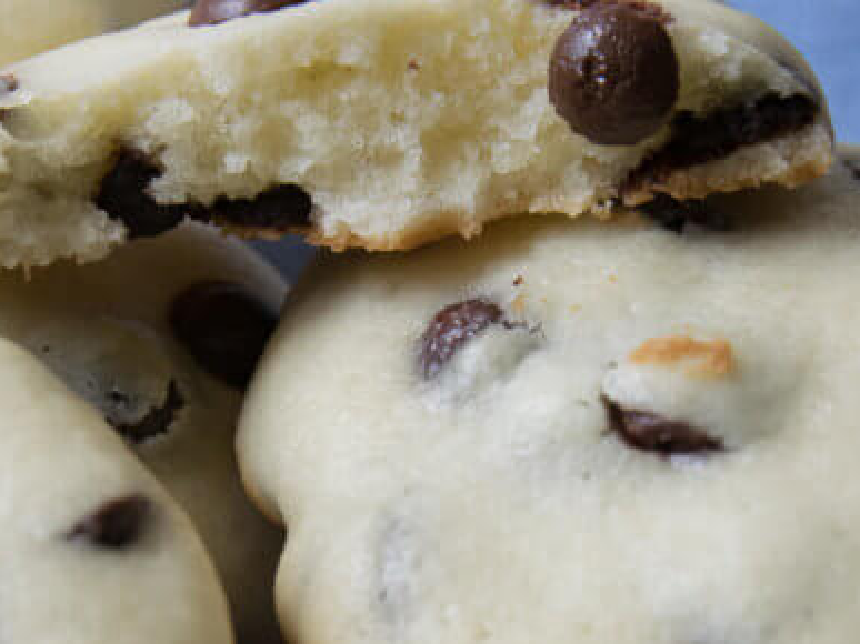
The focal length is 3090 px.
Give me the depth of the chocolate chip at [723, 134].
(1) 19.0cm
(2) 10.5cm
1
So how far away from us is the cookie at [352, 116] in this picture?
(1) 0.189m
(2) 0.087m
1
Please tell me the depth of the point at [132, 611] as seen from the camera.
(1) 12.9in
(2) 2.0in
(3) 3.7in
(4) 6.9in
4
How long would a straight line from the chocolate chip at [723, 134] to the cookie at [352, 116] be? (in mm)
23mm
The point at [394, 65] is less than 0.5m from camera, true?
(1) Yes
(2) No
1
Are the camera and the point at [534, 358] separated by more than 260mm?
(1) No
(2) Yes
1
